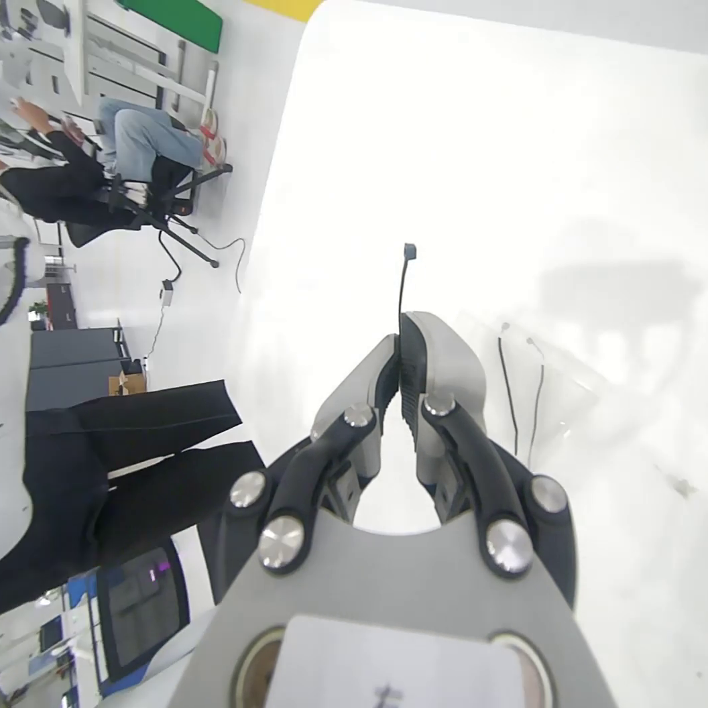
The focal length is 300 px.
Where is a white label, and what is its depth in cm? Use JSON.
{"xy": [332, 662], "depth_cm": 4.4}
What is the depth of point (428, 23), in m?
0.24
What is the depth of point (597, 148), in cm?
17.6
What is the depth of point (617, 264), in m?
0.17
